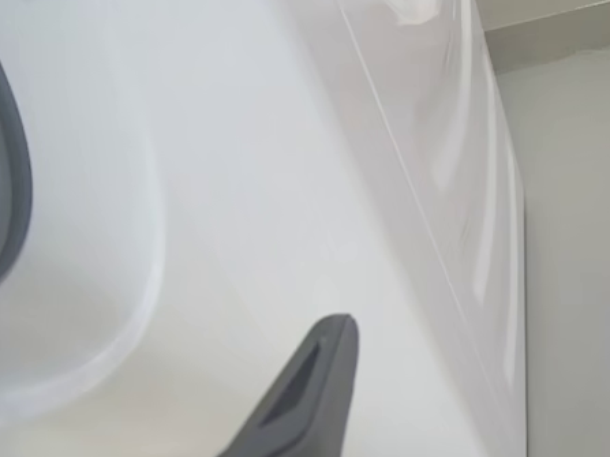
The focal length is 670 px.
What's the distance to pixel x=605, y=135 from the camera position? approx. 83.3 cm
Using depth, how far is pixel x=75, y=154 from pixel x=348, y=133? approx. 13.2 cm
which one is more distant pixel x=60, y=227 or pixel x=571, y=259 pixel x=571, y=259
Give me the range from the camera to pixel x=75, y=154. approx. 33.8 cm
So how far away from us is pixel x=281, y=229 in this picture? approx. 31.2 cm
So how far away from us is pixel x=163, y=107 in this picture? approx. 28.7 cm
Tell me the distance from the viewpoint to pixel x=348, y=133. approx. 28.0 cm
